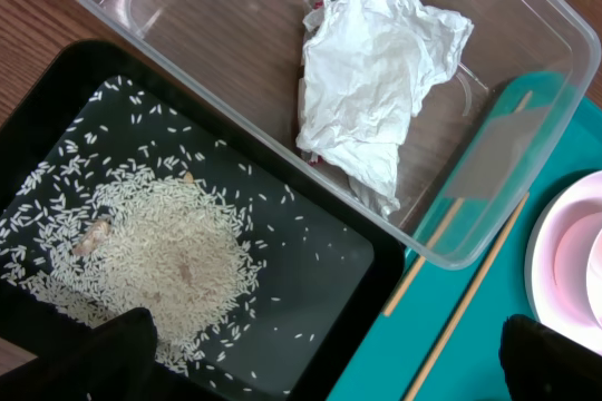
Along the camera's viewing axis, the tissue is 10 inches out.
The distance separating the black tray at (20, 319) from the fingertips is 10 inches.
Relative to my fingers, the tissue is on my right.
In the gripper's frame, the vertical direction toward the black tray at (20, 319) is down.
